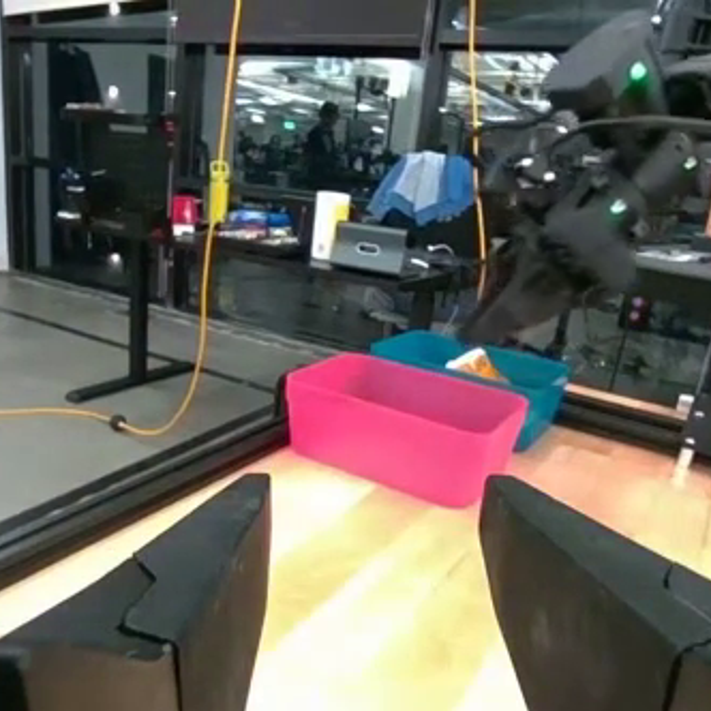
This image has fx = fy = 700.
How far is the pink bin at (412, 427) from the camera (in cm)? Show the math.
True size ~ 19.0 cm
Opposite edges: (286, 398), (508, 457)
Size in the image = sqrt((508 - 286)**2 + (457 - 398)**2) = 230 px
Depth = focal length * true size / size in the image = 700 * 19.0 / 230 = 57.8 cm
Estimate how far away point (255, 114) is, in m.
3.557
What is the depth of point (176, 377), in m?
3.206
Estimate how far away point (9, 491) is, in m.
2.025
